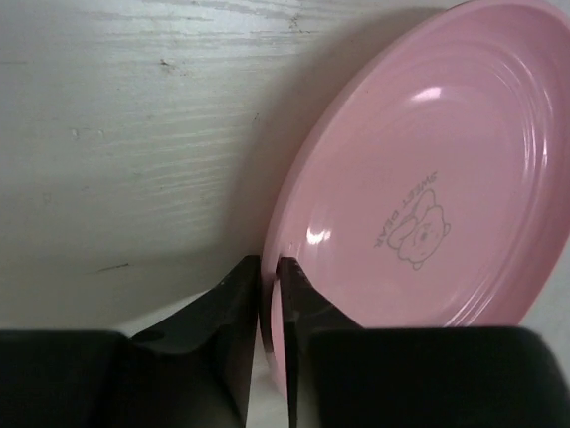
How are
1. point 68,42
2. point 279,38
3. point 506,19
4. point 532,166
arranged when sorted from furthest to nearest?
point 532,166
point 506,19
point 279,38
point 68,42

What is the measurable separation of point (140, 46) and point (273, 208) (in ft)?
0.222

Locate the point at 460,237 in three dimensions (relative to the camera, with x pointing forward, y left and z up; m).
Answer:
(0.205, -0.093, -0.012)

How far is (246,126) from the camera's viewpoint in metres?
0.128

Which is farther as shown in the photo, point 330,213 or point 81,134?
point 330,213

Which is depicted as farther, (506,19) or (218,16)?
(506,19)

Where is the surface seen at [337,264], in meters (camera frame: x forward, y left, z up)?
(0.167, -0.023, -0.022)

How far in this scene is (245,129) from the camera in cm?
12.9

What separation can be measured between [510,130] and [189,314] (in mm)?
181

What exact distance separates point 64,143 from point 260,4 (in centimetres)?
6.9

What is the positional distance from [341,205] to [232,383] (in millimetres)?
95

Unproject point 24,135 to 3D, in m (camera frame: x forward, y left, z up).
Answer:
(0.100, 0.067, 0.020)

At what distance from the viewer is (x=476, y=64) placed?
160mm

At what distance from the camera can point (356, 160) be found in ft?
0.499

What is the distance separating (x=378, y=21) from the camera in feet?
0.454

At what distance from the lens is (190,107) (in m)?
0.117

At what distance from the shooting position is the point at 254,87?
0.409 feet

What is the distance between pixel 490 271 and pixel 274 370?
0.502ft

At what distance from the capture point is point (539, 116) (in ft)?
0.637

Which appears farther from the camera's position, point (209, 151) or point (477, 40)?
point (477, 40)

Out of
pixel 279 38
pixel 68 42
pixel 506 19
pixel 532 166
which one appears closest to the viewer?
pixel 68 42

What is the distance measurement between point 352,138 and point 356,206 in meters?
0.029

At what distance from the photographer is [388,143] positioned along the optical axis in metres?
0.157
